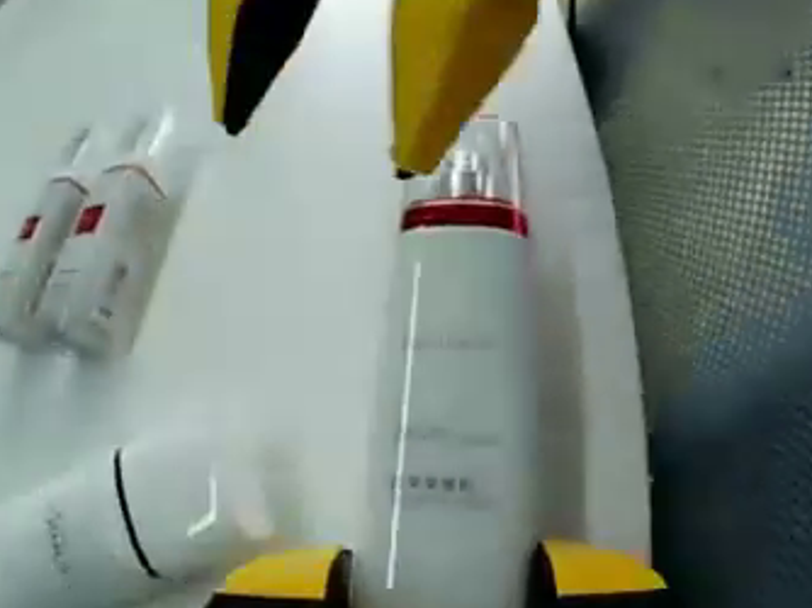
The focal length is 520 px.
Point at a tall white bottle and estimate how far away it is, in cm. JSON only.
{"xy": [450, 533], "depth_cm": 9.4}
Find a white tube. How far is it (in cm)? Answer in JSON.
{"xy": [159, 511], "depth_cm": 11.8}
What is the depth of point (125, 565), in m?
0.114
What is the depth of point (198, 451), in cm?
12.6
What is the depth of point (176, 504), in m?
0.119
